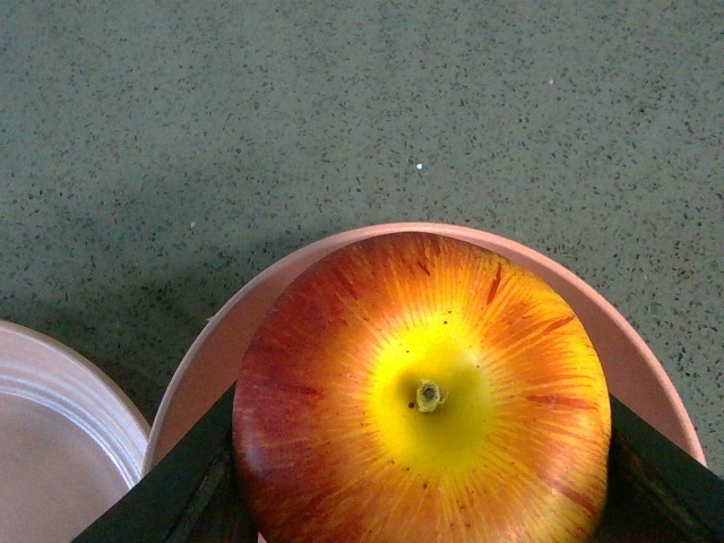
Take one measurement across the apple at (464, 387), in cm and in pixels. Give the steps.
Physical size: about 5.9 cm
Endpoints: (236, 387), (605, 387)
Size in the image = 605 - 236 = 369 px
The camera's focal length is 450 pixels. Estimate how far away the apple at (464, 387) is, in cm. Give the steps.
Distance from the camera = focal length * physical size / size in the image = 450 * 5.9 / 369 = 7.2 cm
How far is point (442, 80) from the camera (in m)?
0.23
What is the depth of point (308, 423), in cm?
6.7
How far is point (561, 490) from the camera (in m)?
0.07
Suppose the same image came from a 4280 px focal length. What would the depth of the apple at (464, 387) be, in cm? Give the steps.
Distance from the camera = focal length * physical size / size in the image = 4280 * 5.9 / 369 = 68.4 cm
